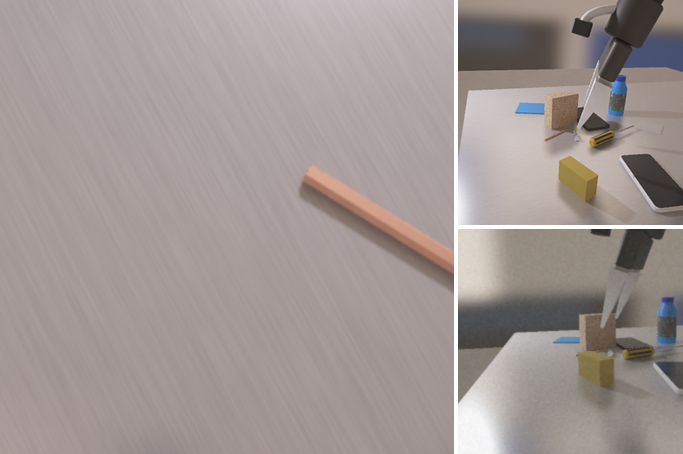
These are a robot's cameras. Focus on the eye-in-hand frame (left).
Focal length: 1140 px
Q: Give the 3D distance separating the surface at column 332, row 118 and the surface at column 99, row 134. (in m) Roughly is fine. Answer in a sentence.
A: It's about 0.05 metres.
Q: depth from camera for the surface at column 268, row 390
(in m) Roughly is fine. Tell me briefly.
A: 0.23 metres.
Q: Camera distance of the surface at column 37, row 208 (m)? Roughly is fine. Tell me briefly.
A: Roughly 0.24 metres from the viewpoint.
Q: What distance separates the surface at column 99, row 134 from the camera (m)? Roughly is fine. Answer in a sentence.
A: It's about 0.24 metres away.
